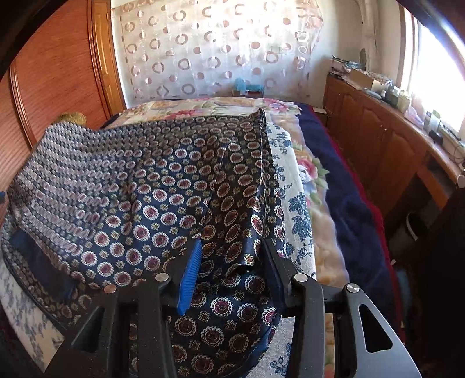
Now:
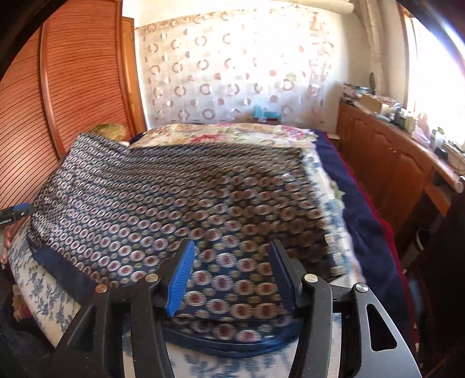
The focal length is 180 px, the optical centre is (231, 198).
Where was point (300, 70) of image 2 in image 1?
[286, 42]
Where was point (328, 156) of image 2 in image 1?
[312, 131]
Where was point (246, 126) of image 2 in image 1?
[225, 100]
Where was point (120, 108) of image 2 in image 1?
[94, 91]
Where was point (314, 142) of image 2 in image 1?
[297, 116]
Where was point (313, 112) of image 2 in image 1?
[299, 86]
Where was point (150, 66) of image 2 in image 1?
[127, 45]
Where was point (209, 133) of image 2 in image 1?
[185, 109]
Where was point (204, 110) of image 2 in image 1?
[183, 85]
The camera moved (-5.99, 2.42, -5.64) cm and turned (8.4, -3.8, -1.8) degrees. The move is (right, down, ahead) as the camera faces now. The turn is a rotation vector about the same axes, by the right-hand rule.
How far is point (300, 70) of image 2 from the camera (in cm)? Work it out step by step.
In image 1: (286, 42)
Lens distortion: too large to triangulate
Estimated depth ≈ 143.5 cm
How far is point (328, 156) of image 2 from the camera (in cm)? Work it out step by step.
In image 1: (312, 131)
Lens distortion: too large to triangulate
Estimated depth ≈ 95.7 cm
